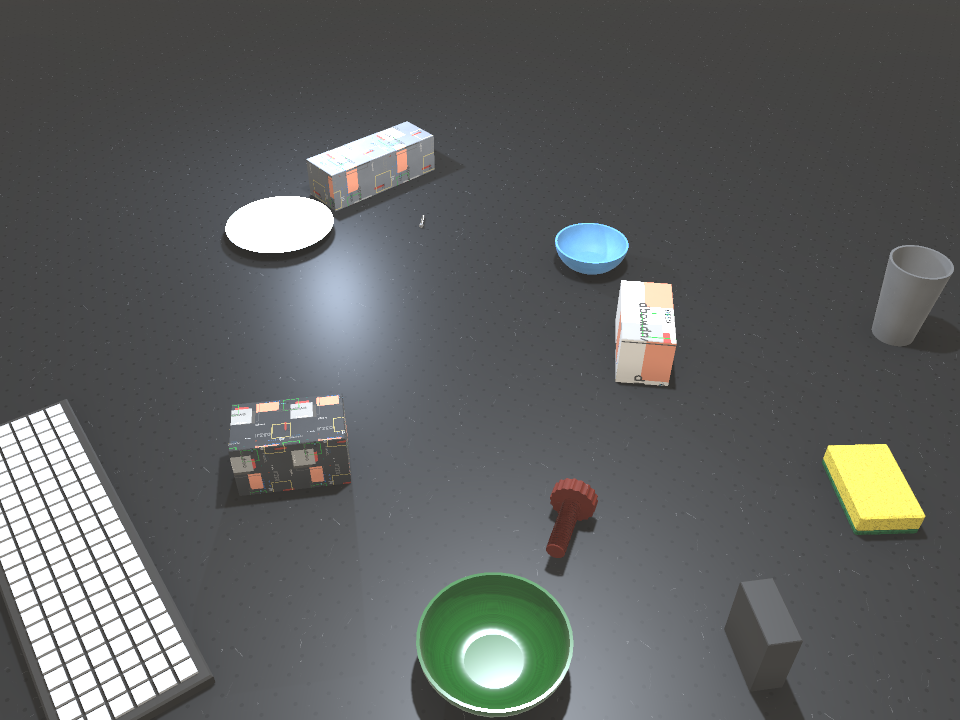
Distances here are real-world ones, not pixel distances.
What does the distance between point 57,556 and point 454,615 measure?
1.297ft

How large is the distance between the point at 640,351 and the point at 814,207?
0.546 metres

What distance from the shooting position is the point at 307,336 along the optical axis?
3.784 ft

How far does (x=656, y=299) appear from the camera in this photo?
1106mm

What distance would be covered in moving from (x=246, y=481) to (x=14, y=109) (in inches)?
44.13

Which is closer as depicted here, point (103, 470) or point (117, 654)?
point (117, 654)

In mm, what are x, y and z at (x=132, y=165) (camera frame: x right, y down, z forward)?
(-587, -329, 1494)

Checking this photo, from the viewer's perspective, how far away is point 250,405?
953 millimetres

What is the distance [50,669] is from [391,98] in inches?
48.29

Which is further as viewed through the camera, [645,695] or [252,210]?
[252,210]

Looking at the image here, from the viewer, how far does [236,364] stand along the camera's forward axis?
1110 mm

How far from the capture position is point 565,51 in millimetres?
1888

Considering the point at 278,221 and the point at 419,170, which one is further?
the point at 419,170

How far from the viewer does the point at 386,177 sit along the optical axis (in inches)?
56.10

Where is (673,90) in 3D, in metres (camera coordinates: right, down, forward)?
(0.382, -0.531, 1.743)

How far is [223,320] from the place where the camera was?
1177mm

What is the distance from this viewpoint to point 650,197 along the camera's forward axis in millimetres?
1430
